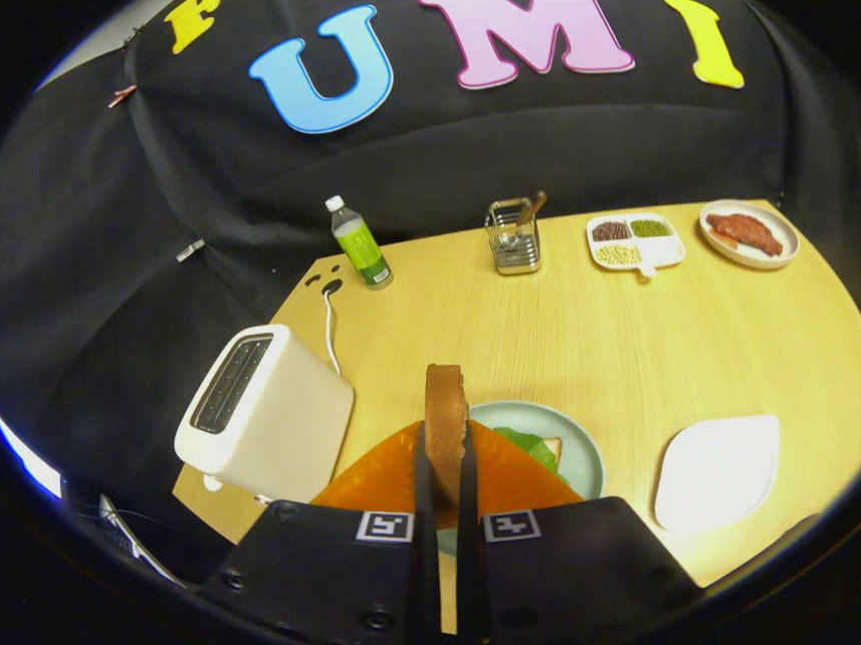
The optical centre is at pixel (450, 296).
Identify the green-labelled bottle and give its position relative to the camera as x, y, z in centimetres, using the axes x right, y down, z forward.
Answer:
-16.4, -11.4, 59.8
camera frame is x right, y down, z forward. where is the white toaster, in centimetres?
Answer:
-17.5, 13.0, 25.9
